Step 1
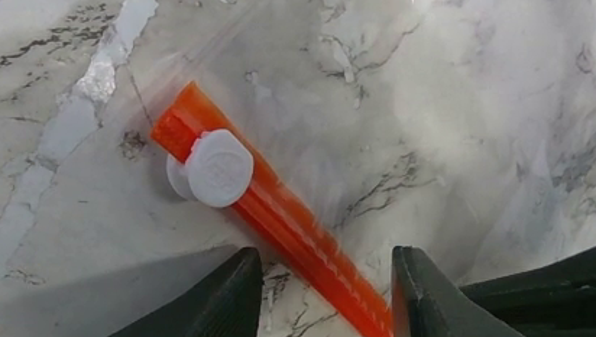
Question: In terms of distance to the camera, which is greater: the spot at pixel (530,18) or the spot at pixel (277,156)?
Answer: I'd go with the spot at pixel (530,18).

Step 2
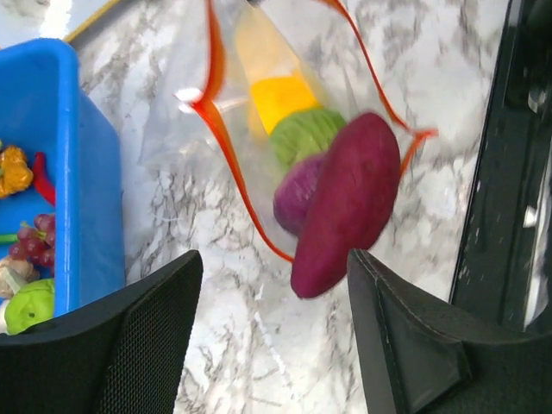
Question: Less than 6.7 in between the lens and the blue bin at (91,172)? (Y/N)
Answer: N

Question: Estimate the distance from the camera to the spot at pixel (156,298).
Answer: Close to 4 in.

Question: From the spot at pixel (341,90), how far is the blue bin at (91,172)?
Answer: Roughly 11 in.

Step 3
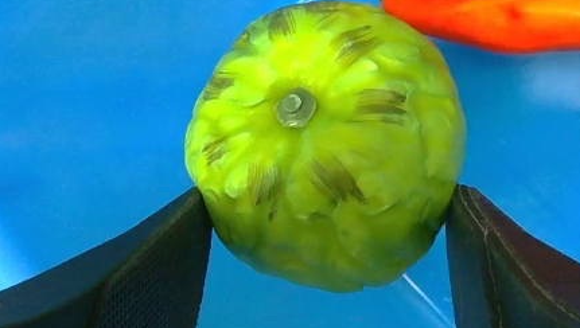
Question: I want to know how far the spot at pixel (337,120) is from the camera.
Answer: Roughly 5 in.

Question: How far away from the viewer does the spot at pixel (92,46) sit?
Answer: Its depth is about 8 in.

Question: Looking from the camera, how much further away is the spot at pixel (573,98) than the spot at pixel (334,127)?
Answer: Estimated 3 in.

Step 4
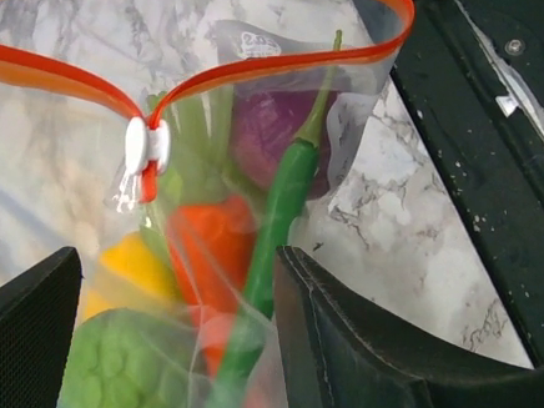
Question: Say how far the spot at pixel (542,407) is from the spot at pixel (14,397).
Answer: About 3 in.

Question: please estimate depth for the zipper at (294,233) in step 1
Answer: I'd estimate 6 in.

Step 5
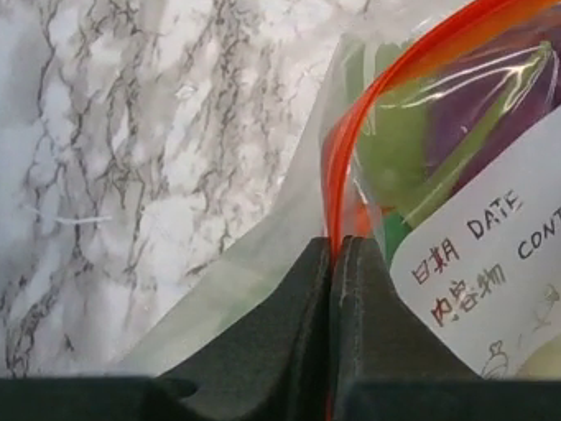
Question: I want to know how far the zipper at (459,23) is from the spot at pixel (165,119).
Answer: Somewhere around 9 in.

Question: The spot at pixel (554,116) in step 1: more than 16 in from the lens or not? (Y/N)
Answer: N

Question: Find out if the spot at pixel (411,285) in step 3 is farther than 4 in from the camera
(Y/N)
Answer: Y

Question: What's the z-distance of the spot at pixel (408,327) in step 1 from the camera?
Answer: Somewhere near 4 in.

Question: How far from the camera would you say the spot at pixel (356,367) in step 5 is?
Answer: Approximately 3 in.

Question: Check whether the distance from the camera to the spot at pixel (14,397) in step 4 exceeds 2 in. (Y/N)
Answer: Y

